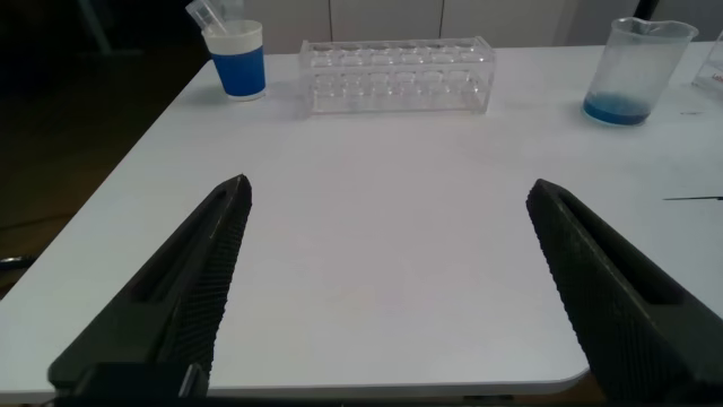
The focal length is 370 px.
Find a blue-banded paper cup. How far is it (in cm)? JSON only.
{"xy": [234, 49], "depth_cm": 46.6}
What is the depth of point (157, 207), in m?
0.349
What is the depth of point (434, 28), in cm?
130.3
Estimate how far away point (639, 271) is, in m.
0.081
